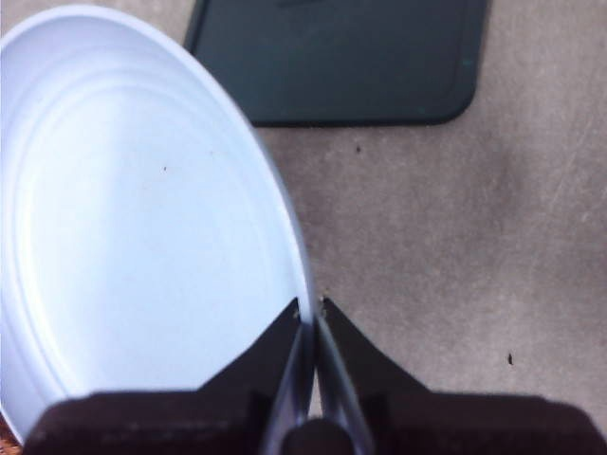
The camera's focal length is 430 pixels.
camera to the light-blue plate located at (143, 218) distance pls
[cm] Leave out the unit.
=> 17.9
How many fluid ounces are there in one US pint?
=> There are 16 US fluid ounces in one US pint.
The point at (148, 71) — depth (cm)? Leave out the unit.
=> 15.3
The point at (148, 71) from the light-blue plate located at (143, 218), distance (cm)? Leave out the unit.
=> 6.0
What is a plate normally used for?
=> A plate is normally used for serving or holding food.
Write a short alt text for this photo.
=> A robot gripper at the rim of a pale plate, above a brownish-grey surface with a dark flat object on it.
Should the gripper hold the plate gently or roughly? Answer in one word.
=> Gently
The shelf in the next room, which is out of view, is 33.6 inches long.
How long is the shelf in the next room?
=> 33.6 inches
